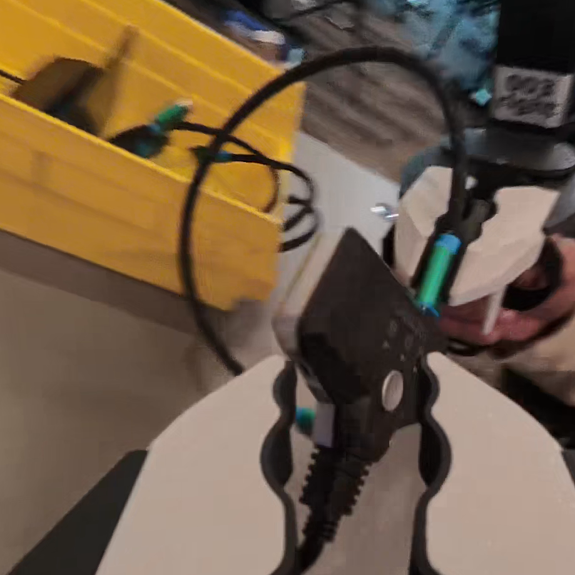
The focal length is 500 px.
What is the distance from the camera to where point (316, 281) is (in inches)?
5.66

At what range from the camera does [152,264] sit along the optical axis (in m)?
0.377

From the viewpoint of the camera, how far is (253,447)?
0.300ft

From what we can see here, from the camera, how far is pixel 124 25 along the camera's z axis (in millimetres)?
479

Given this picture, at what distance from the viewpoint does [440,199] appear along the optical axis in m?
0.242

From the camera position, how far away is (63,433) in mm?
293

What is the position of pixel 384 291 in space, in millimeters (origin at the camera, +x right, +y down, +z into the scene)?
(33, 3, 165)

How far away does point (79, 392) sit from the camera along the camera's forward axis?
31.5 cm

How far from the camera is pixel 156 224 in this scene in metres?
0.351

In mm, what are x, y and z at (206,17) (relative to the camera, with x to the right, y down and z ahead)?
(-188, -674, 1567)

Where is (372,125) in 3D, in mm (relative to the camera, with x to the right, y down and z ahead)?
(448, -753, 2675)

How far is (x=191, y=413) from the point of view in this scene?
0.338 feet
